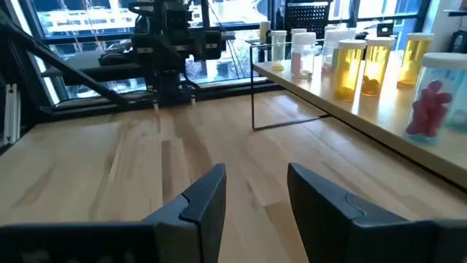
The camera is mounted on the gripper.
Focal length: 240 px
[request] Say right or left: which way should the white cap located at (x=347, y=44) move to be centred horizontally in this photo? Format: JSON
[reply] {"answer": "left"}
[request] which way must the yellow medicine bottle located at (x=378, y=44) travel sideways to end up centred in the photo? Format: JSON
[reply] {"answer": "left"}
